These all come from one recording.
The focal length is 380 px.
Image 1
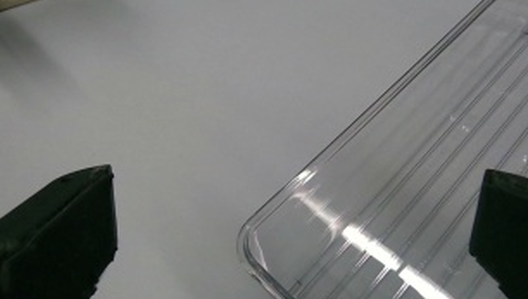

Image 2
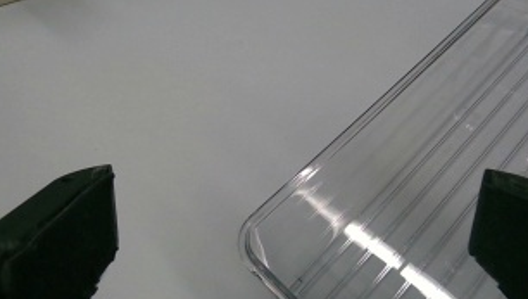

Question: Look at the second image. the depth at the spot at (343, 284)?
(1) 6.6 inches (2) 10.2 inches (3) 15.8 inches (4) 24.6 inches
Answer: 1

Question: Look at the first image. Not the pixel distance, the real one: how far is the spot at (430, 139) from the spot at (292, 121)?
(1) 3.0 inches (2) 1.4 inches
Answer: 1

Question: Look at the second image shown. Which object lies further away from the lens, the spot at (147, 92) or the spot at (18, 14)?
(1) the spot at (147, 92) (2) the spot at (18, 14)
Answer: 2

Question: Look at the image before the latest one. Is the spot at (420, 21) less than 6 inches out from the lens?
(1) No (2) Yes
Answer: 1

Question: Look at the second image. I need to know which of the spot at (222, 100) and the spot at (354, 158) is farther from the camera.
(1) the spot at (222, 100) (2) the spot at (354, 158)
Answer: 1

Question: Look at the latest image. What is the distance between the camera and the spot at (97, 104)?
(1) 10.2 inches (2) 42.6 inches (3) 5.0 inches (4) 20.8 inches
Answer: 1

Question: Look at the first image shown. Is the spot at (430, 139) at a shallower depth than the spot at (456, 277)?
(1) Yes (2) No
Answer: 2

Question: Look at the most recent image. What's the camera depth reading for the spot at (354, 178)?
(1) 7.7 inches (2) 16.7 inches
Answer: 1

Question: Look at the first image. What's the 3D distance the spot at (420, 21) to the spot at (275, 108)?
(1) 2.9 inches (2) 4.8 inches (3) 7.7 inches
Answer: 2

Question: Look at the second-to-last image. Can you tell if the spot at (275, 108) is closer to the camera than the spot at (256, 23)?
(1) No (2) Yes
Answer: 2

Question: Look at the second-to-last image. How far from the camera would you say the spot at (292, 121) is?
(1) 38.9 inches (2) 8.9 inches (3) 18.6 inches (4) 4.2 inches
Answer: 2

